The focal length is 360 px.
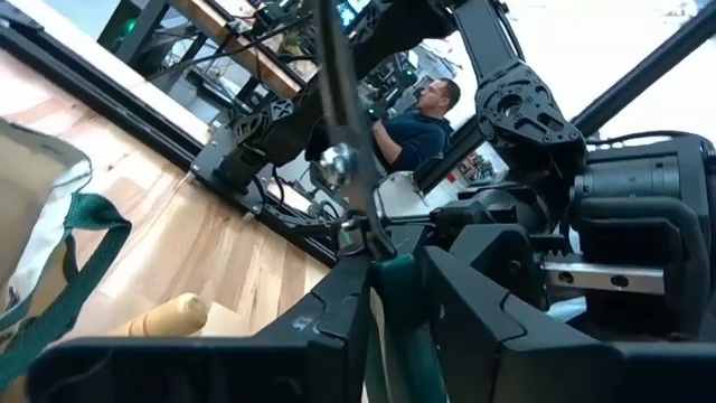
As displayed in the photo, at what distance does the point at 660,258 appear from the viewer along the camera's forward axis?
0.150m

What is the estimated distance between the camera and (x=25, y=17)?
49.1 centimetres

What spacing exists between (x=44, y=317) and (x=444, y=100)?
2313mm

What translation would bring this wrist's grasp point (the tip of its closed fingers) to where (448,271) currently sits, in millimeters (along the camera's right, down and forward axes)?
(10, -4, -26)

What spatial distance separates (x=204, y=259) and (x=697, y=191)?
1.542ft

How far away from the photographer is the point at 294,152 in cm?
55.1

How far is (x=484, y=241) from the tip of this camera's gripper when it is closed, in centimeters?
7.1

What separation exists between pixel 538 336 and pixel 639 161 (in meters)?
0.218

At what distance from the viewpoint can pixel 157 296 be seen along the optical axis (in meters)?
0.374

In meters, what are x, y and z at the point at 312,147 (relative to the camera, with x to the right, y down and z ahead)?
(-0.071, -0.086, 0.547)

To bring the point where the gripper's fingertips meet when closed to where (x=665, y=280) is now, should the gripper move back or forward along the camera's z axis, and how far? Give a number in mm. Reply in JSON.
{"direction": "forward", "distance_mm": 36}

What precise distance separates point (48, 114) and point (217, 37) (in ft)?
3.838

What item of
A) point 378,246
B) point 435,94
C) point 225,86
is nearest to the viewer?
point 378,246

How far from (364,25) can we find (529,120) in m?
0.276

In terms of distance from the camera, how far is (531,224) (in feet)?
0.726

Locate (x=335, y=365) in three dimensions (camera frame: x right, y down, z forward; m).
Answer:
(-0.003, 0.022, 0.049)

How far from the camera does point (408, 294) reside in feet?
0.312

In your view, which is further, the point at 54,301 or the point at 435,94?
the point at 435,94

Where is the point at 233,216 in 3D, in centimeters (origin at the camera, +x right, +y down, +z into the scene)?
(-20.1, 1.9, 57.3)

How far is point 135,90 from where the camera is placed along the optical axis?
23.57 inches

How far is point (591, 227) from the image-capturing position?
163 millimetres

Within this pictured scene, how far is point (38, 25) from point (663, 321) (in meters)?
0.744

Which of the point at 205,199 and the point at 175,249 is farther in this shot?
the point at 205,199

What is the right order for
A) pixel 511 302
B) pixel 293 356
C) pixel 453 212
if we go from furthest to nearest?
pixel 453 212 > pixel 511 302 > pixel 293 356

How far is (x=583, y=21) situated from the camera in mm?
3195

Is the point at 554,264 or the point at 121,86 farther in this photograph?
the point at 121,86

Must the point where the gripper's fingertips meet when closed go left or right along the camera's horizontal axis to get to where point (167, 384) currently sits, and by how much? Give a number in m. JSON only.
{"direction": "left", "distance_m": 0.029}
